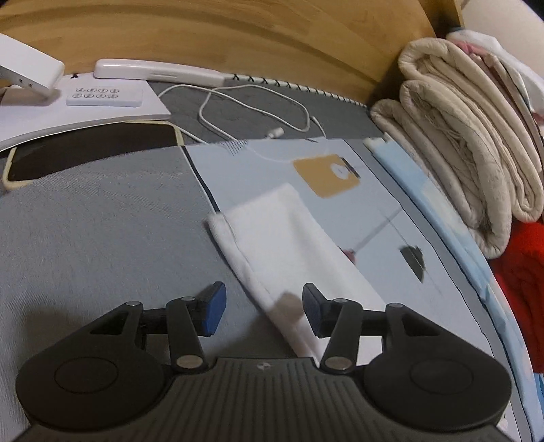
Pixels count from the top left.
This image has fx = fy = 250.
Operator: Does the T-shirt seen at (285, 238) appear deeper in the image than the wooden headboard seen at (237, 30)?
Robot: nope
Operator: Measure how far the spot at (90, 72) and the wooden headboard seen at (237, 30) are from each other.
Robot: 230 millimeters
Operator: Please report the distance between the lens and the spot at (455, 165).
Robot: 514 millimeters
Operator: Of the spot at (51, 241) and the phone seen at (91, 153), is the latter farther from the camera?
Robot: yep
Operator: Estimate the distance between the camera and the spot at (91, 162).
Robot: 173 millimeters
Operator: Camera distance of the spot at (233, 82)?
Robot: 368 millimeters
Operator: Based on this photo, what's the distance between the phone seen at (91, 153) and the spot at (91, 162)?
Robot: 11 millimeters
